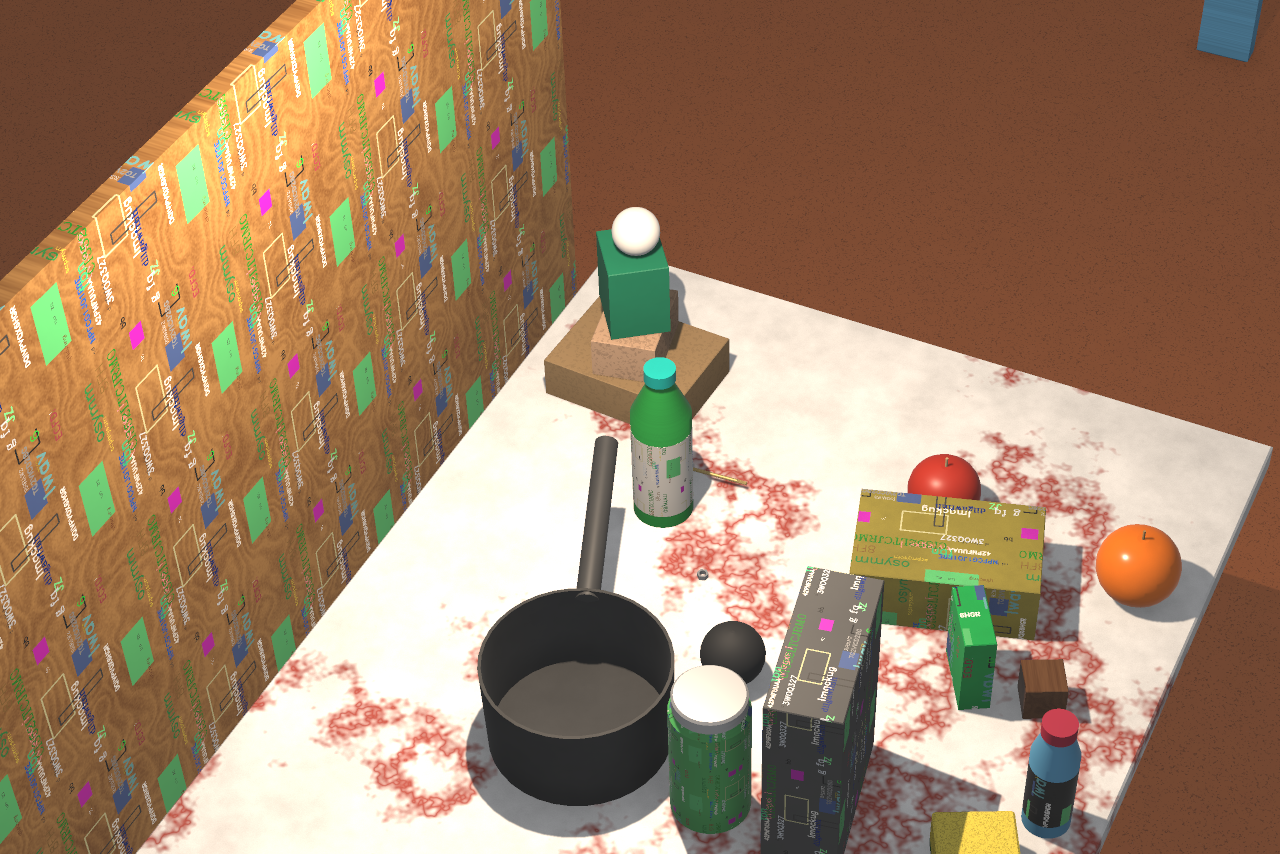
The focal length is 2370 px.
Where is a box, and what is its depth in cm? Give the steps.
Pixel: (971, 647)
Opposite edges: (971, 586), (971, 708)
Size in the image = 708 - 586 = 122 px
Real size ≈ 10.9 cm
Depth = focal length × real size / size in the image = 2370 × 10.9 / 122 = 211.7 cm
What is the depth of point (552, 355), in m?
2.39
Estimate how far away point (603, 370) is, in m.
2.36
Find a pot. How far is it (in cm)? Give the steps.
Pixel: (579, 678)
Opposite edges: (484, 638), (650, 612)
Size in the image = √((650 - 484)² + (638 - 612)²) = 168 px
Real size ≈ 14.7 cm
Depth = focal length × real size / size in the image = 2370 × 14.7 / 168 = 207.4 cm
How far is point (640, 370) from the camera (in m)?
2.35
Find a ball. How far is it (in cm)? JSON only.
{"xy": [635, 231], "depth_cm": 226.8}
